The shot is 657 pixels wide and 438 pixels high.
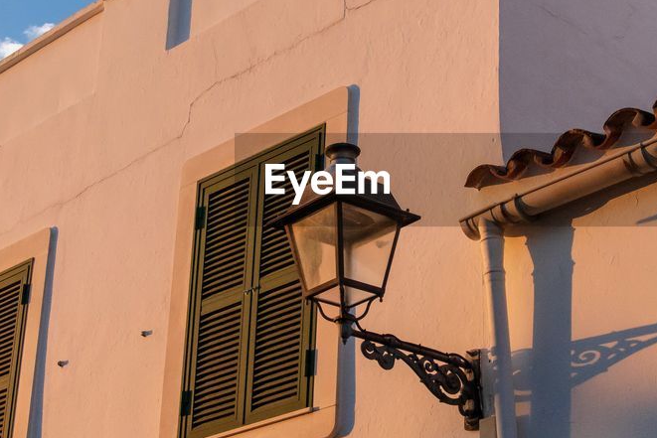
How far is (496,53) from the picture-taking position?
6590 mm

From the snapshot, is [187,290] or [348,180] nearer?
[348,180]

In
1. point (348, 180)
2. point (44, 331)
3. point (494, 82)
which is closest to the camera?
point (348, 180)

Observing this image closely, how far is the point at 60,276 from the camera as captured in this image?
8.72 meters

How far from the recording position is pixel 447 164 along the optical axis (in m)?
6.60

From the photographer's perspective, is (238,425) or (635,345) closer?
(635,345)

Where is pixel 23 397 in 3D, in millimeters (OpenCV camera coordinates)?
(-1748, 1026, 8533)

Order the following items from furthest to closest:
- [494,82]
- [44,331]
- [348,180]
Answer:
1. [44,331]
2. [494,82]
3. [348,180]

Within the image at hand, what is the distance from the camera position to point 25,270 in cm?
901

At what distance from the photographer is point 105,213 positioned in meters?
8.58

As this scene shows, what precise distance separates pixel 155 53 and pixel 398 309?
117 inches

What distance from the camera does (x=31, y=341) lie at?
8.67m

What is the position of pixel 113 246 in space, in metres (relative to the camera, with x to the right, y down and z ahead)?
(-1.22, 0.16, 8.38)

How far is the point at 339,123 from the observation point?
720 cm

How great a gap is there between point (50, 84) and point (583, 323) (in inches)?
203

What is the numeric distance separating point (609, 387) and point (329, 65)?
264 cm

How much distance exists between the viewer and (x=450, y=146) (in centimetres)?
662

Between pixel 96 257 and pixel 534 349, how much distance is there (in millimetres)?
3404

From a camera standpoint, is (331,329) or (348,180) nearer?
(348,180)

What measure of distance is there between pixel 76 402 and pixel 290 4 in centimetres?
248

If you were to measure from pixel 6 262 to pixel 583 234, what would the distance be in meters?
4.57

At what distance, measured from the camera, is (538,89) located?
6686 mm

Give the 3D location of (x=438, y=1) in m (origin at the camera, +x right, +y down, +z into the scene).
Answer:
(0.54, -1.06, 7.04)
